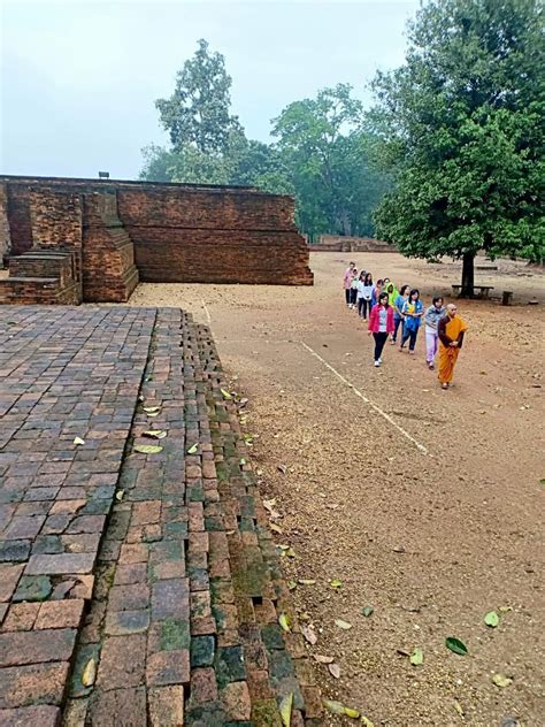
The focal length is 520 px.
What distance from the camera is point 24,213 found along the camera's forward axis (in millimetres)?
17125

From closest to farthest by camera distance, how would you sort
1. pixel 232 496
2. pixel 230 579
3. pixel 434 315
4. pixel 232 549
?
pixel 230 579 < pixel 232 549 < pixel 232 496 < pixel 434 315

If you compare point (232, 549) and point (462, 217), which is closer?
point (232, 549)

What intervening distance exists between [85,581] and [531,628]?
2.27m

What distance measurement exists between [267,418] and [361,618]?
120 inches

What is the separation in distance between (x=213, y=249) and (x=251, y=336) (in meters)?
8.31

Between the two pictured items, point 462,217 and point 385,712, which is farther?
point 462,217

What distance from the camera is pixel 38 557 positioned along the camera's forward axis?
6.51ft

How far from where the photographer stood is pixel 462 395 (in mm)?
6637

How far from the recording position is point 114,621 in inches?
67.9

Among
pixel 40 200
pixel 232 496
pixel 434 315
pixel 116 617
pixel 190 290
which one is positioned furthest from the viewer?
pixel 190 290

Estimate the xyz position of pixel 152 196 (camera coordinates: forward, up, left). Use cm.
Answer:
(1689, 546, 392)

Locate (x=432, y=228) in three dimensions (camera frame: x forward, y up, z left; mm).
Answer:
(13477, 3517, -4175)

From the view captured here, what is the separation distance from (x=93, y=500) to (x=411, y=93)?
553 inches

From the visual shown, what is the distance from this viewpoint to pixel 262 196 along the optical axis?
17.1 m

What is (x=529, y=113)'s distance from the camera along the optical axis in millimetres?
12188

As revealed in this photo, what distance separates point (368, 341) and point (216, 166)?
95.5ft

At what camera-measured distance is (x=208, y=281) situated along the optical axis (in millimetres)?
17344

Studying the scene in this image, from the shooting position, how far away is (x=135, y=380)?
424 centimetres

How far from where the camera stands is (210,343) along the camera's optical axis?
7.47 metres

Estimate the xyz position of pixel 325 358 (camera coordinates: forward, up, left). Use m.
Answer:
(8.27, 0.08, -0.85)

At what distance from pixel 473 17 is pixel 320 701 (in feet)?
49.9

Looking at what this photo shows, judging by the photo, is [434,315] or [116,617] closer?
[116,617]
